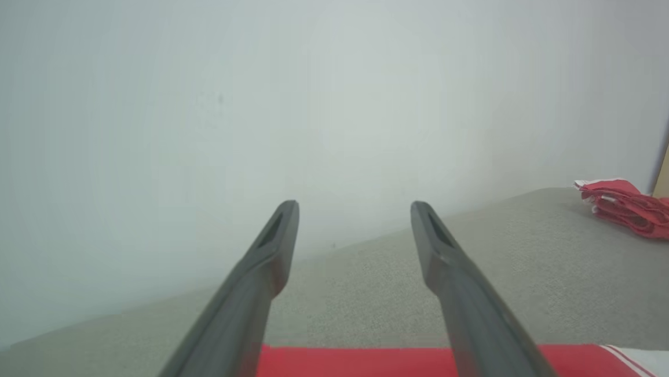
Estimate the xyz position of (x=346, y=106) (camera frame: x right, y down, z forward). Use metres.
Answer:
(0.022, -0.158, 0.540)

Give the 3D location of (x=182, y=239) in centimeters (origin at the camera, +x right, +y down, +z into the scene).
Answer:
(-27.5, 9.2, 51.8)

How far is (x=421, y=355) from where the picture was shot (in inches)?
8.91

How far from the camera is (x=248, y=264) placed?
7.8 centimetres

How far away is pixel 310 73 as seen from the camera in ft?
1.641

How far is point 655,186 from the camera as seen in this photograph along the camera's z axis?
100.2 centimetres

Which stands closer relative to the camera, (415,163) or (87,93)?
(87,93)

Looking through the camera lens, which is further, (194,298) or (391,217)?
(391,217)

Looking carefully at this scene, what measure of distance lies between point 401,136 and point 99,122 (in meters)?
0.529

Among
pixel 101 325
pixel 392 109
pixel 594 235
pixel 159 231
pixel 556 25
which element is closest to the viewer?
pixel 101 325

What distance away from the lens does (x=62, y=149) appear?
42.2cm

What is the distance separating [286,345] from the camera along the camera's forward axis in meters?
0.278

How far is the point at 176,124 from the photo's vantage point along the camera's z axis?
460mm

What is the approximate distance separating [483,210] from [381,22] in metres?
0.396

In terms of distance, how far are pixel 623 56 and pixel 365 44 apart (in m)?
0.825

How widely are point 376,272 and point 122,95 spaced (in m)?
0.456

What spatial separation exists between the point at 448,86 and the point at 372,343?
0.536 metres

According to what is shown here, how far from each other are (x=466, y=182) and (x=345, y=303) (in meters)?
0.507

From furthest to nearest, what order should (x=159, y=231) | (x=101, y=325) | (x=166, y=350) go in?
(x=159, y=231) > (x=101, y=325) > (x=166, y=350)

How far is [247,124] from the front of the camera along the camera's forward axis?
0.493m

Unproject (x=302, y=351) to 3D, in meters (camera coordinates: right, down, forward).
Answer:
(-0.029, 0.147, 0.258)

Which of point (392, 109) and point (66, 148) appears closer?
point (66, 148)

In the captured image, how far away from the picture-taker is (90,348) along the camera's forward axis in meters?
0.311
